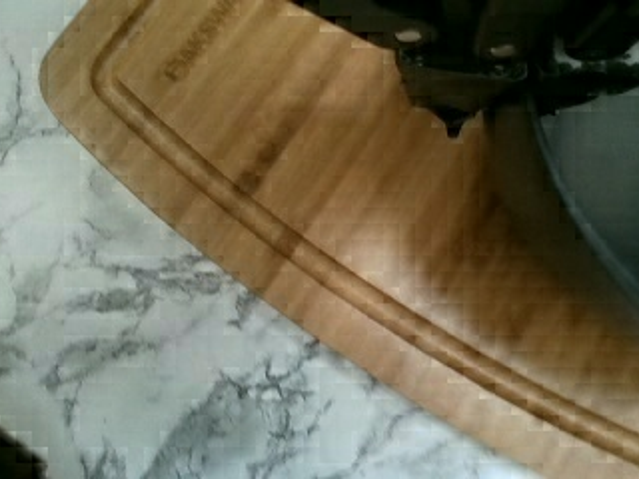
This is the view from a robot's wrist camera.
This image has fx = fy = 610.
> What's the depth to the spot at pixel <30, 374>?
About 22.0 cm.
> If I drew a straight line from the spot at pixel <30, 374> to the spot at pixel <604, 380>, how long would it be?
About 19.4 cm.
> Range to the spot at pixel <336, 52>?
About 22.0 cm.
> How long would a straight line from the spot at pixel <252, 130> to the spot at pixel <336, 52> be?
About 4.2 cm.
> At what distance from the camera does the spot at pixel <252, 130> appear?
About 21.5 cm.
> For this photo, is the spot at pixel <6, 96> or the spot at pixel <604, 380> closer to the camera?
The spot at pixel <604, 380>.
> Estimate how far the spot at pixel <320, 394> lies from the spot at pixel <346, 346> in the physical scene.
About 2.5 cm.
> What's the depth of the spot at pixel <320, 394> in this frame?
About 21.7 cm.
